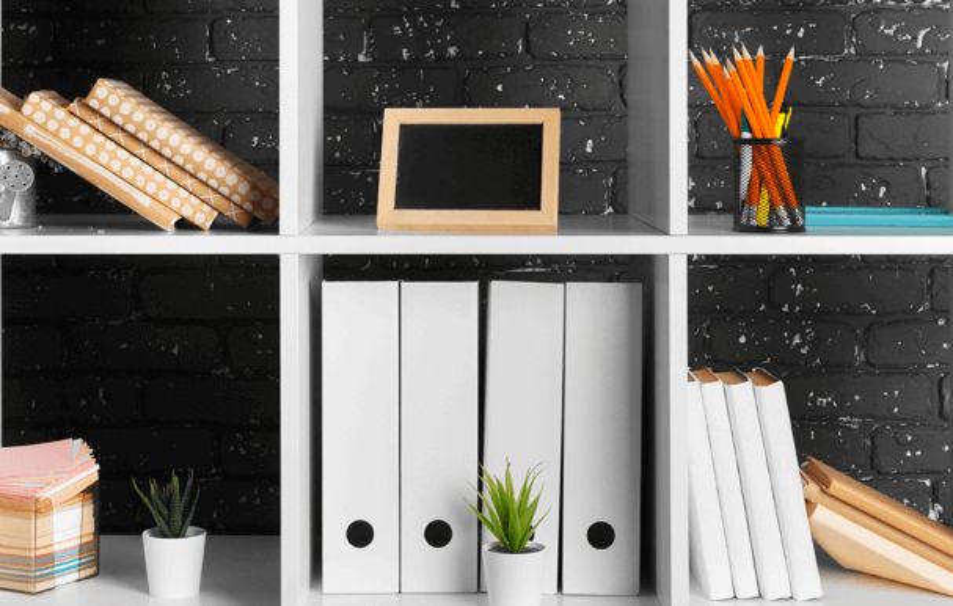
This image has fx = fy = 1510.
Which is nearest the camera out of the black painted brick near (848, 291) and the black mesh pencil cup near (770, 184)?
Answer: the black mesh pencil cup
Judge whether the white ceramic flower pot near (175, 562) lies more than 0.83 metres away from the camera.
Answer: yes
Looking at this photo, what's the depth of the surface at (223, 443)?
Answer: about 1.95 metres
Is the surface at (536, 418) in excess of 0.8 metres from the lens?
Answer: yes
